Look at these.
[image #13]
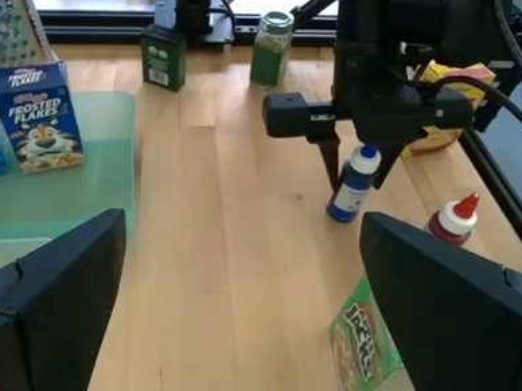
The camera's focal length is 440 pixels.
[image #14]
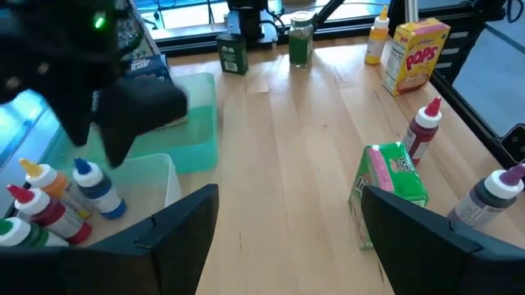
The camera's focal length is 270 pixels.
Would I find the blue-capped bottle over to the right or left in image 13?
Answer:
right
